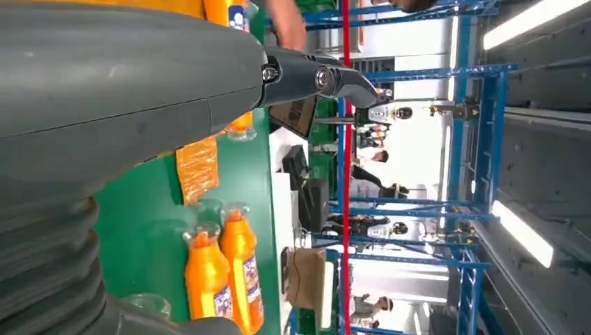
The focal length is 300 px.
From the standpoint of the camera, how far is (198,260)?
0.500m

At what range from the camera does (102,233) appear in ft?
1.178
